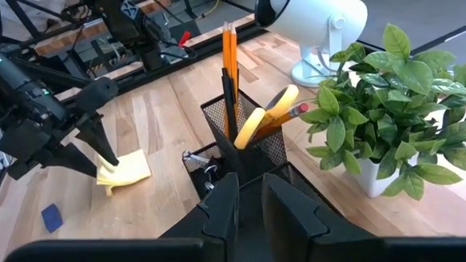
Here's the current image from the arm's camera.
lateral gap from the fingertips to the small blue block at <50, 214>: left 0.28 meters
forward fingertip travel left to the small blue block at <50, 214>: 0.23 meters
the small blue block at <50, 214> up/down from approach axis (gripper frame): down 0.19 meters
